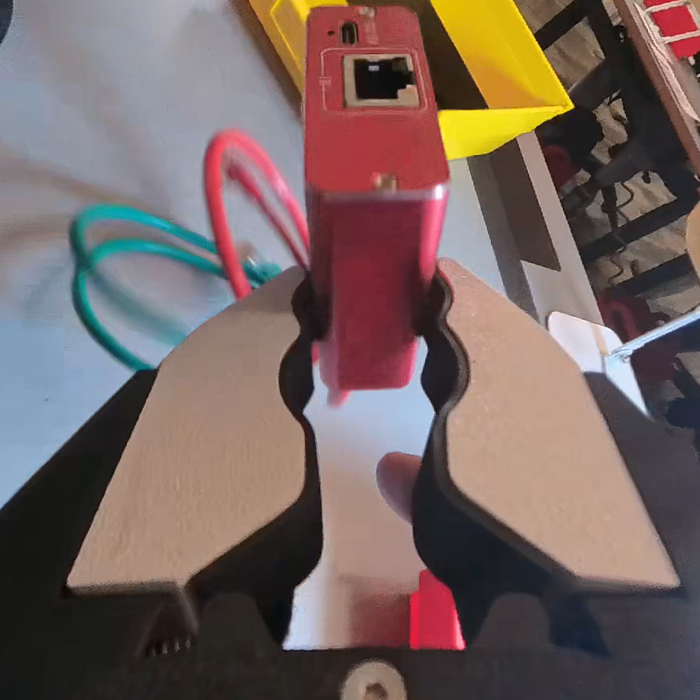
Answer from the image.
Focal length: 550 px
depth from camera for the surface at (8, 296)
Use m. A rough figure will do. 0.25 m
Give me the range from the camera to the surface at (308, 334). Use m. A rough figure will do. 0.12 m
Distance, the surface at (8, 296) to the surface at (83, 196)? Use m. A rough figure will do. 0.07 m
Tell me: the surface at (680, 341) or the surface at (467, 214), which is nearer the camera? the surface at (467, 214)
